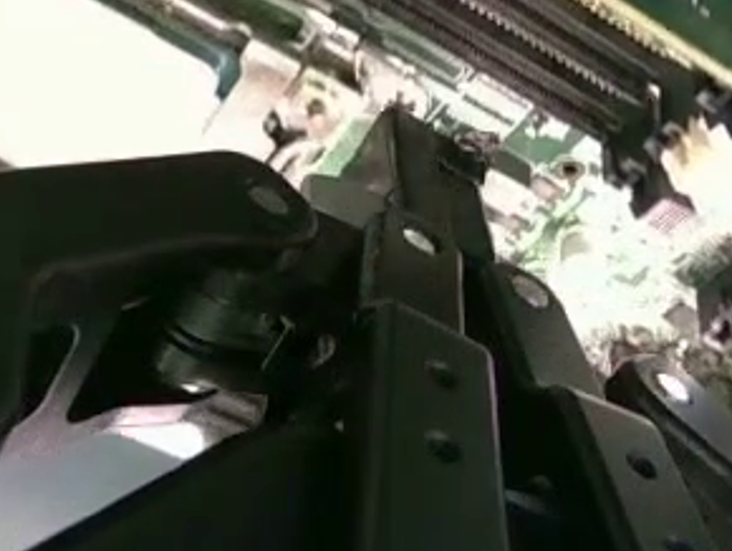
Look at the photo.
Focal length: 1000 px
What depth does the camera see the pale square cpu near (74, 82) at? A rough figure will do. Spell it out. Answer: sixteen centimetres
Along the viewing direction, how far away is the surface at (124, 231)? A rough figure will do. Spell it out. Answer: nine centimetres
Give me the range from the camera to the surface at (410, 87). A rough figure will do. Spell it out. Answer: sixteen centimetres
